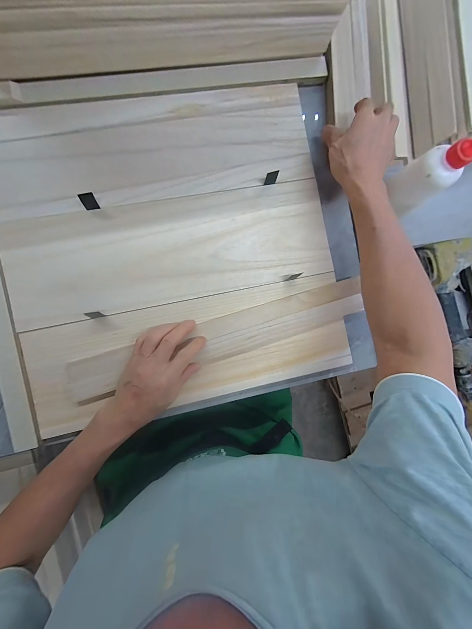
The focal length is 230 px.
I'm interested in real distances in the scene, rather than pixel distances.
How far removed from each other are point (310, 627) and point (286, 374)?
0.245m

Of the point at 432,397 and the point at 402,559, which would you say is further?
the point at 432,397

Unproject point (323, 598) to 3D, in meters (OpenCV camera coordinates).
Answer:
(0.060, 0.193, 0.155)

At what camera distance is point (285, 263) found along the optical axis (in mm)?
365

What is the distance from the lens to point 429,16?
0.346 metres

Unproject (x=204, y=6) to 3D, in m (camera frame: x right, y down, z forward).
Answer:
(-0.038, -0.368, 0.274)

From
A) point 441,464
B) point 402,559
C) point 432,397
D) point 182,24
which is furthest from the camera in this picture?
point 182,24

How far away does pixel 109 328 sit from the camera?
33.2 cm

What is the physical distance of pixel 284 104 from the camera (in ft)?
1.190

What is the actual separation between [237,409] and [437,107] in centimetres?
58.8

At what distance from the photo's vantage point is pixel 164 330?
1.026 ft

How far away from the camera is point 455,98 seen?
13.29 inches

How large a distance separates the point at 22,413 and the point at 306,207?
50.7cm

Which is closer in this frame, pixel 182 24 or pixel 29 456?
pixel 182 24

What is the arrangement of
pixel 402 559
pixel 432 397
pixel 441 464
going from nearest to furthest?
1. pixel 402 559
2. pixel 441 464
3. pixel 432 397

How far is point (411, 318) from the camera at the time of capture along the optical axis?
0.790 feet

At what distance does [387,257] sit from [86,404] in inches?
17.21

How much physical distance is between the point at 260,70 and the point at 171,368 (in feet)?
1.510

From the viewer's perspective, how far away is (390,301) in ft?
0.843

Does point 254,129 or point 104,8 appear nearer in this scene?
point 104,8

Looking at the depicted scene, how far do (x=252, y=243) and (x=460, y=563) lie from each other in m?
0.360

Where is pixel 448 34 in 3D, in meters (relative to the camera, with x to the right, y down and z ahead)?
(0.310, -0.408, 0.334)

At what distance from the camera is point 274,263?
0.363 m
